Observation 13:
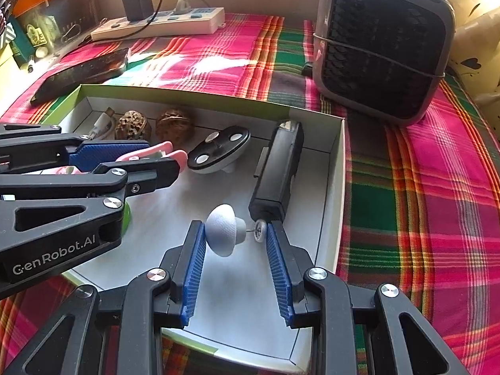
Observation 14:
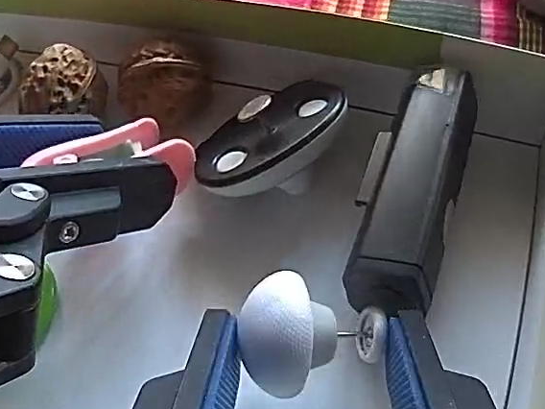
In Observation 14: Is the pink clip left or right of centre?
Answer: left
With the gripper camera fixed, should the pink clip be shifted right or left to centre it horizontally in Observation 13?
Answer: right
